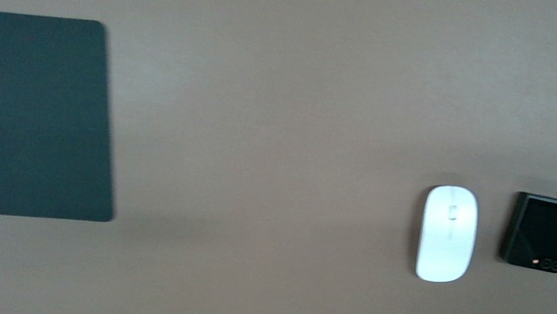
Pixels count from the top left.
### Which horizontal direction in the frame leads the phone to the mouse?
Left

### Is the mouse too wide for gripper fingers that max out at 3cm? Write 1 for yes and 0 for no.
1

